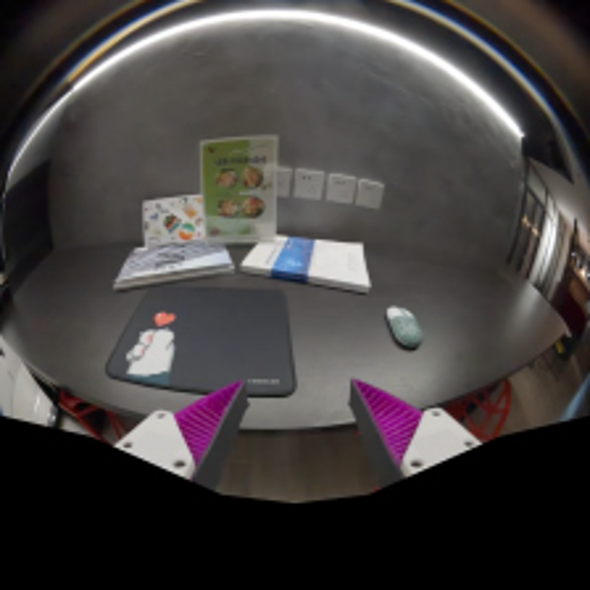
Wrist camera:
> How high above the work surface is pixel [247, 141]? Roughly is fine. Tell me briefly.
Its height is 31 cm.
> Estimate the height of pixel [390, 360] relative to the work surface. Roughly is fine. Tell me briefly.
Its height is 0 cm.
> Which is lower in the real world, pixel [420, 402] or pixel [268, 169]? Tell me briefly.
Pixel [420, 402] is lower.
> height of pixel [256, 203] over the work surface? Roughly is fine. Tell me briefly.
Its height is 13 cm.
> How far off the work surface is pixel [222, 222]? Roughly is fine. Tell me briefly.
It's 8 cm up.
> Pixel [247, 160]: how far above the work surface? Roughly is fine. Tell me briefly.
Its height is 26 cm.
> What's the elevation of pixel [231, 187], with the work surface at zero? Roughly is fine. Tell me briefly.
It's 18 cm up.
